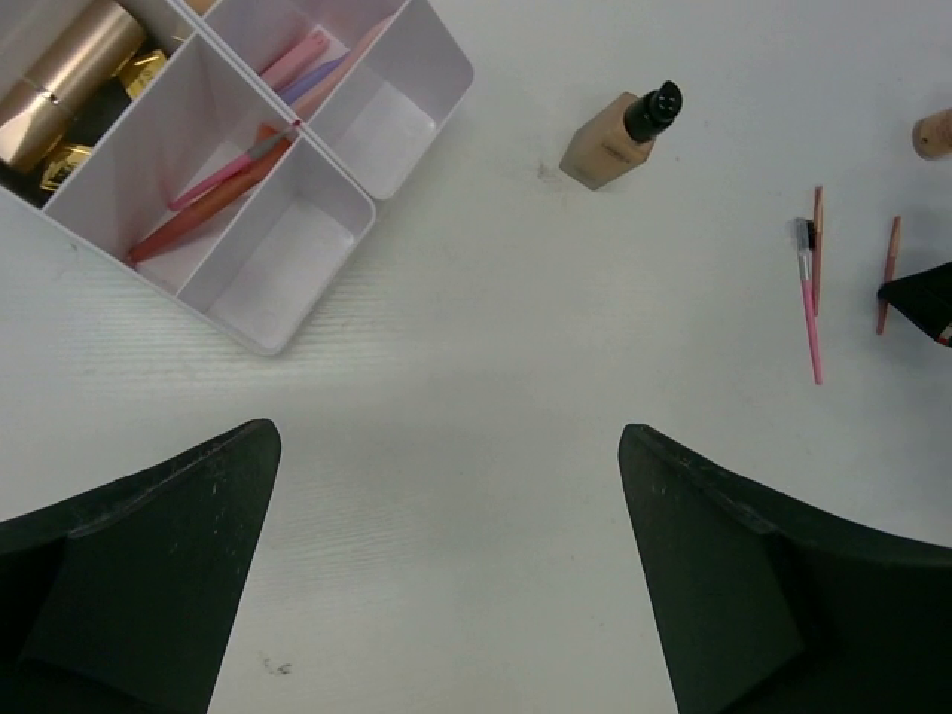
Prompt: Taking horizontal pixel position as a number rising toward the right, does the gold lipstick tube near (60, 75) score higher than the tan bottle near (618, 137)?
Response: no

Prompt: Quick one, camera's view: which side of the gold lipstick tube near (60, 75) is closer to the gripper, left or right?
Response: right

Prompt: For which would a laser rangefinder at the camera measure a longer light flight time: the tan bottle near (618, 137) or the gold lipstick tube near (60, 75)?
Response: the tan bottle

